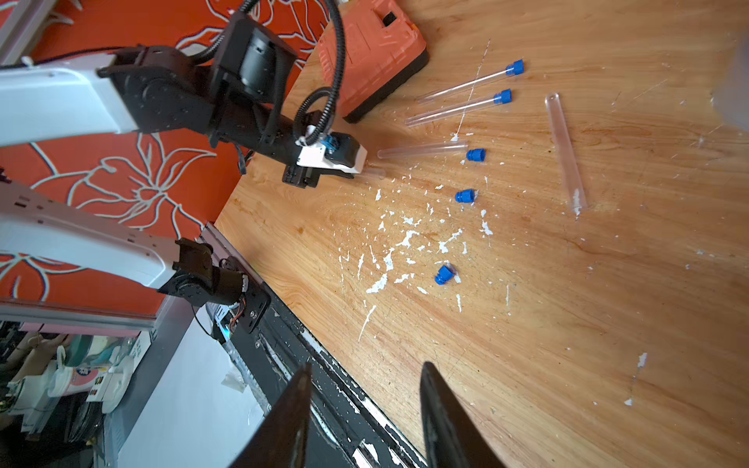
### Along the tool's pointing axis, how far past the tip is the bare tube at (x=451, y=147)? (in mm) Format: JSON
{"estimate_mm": 325}

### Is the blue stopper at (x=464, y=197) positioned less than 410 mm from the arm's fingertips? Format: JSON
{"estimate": true}

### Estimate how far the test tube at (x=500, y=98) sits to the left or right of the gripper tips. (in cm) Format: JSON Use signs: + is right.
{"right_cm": 18.0}

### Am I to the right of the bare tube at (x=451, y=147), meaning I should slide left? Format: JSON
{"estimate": false}

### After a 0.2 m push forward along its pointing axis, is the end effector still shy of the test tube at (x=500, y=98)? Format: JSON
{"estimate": true}

